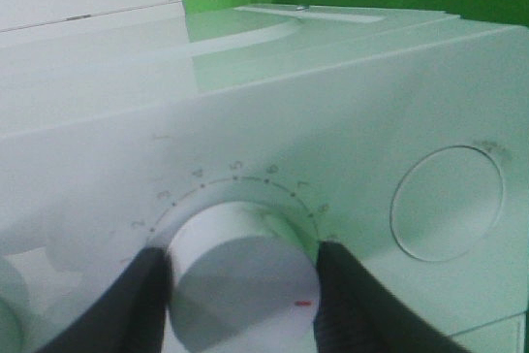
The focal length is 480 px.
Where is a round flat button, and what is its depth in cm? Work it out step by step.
Location: (446, 204)
Edge pixels: (401, 248), (490, 159)
Span in the image = √((490 - 401)² + (248 - 159)²) = 126 px
Physical span ≈ 3.3 cm
Depth = focal length × physical span / span in the image = 480 × 3.3 / 126 = 12.6 cm
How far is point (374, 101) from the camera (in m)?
0.12
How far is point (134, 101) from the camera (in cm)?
11.0
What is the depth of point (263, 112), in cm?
11.0
